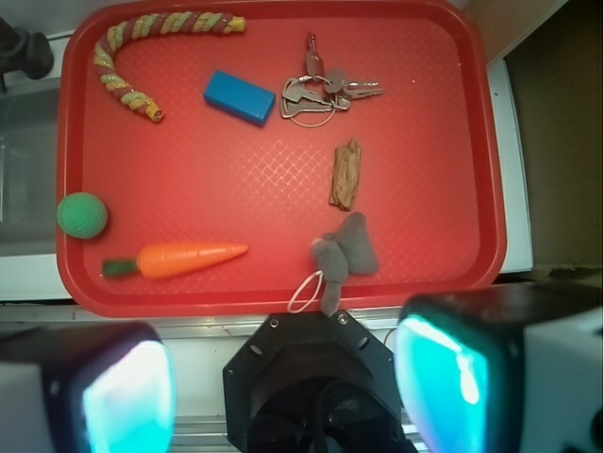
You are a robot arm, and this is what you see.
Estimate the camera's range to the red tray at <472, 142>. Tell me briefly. The camera is 29.5 cm from the red tray at <472, 142>.
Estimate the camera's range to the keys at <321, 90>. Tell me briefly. The camera is 29.2 cm from the keys at <321, 90>.
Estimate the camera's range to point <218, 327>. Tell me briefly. The camera is 27.8 cm from point <218, 327>.
